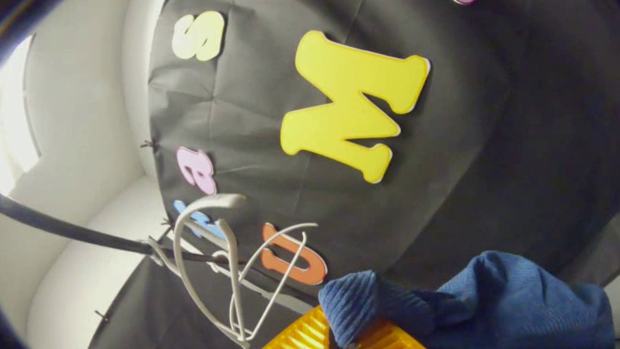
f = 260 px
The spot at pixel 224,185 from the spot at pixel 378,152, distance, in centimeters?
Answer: My estimate is 48.9 centimeters.
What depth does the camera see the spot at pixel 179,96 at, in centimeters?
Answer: Estimated at 72.4 centimeters.
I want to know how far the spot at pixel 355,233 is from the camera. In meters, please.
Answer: I'd say 0.632 meters.
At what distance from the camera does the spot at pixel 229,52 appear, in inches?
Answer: Its depth is about 23.1 inches.
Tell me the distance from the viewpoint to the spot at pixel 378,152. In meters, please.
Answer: Depth: 0.524 meters.
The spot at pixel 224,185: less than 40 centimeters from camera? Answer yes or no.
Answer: No
